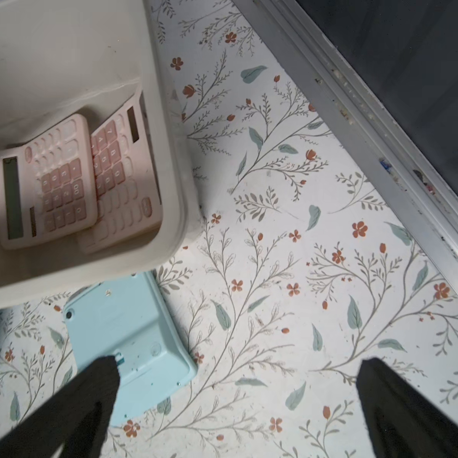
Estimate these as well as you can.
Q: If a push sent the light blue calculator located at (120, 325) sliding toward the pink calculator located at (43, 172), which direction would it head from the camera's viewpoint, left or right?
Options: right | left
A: left
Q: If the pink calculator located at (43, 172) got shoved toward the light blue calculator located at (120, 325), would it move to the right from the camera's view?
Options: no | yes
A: yes
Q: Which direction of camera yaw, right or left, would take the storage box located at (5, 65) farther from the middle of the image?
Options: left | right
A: right
